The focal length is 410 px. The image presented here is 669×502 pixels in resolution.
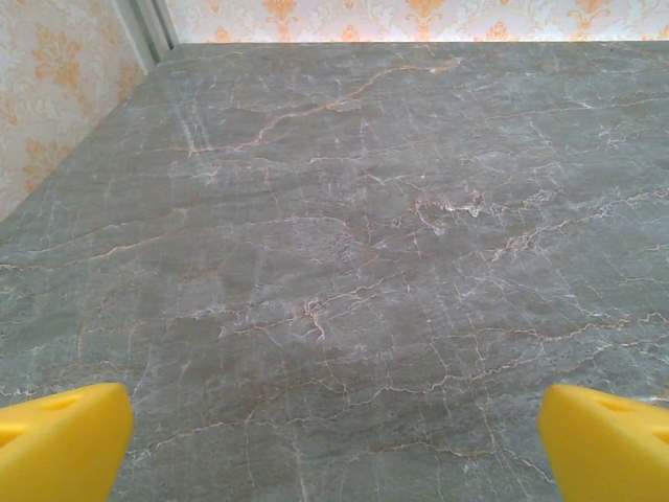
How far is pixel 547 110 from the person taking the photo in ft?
0.94

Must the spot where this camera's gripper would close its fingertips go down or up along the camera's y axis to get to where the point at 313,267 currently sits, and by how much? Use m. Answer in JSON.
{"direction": "up", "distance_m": 0.027}

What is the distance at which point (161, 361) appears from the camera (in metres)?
0.19

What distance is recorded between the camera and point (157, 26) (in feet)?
1.42

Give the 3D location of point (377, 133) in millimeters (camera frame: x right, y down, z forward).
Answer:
(34, -84, 291)

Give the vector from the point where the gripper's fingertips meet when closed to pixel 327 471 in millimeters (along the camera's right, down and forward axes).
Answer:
(-2, 48, 61)

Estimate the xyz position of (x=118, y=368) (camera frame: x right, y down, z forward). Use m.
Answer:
(-0.099, 0.055, 0.191)

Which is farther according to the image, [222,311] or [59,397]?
[222,311]

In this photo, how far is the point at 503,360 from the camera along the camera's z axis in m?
0.17

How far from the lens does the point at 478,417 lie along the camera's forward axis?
0.528 ft

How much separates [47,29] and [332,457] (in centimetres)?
40.3

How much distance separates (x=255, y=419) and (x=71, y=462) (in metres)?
0.10

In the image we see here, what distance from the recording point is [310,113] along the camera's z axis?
31.6 centimetres

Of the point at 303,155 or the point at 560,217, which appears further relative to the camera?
the point at 303,155

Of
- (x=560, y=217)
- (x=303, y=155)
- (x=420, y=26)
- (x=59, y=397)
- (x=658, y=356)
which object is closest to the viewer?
(x=59, y=397)

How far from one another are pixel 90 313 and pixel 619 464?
227 mm

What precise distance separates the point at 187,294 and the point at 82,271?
0.07 meters

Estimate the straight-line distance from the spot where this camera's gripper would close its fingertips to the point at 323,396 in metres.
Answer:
0.08

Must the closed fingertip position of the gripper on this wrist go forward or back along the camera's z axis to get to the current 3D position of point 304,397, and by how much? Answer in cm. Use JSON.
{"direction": "forward", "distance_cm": 8.0}

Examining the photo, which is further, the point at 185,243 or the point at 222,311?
the point at 185,243

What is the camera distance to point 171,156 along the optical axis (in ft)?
0.98

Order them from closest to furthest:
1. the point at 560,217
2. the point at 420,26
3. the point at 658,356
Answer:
the point at 658,356
the point at 560,217
the point at 420,26

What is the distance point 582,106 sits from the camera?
0.941ft

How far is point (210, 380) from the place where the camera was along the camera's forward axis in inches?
7.19

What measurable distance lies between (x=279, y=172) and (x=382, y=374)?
15.4 cm

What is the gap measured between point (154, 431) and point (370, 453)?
0.296 ft

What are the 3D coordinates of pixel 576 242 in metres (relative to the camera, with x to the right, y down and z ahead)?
(0.128, -0.005, 0.211)
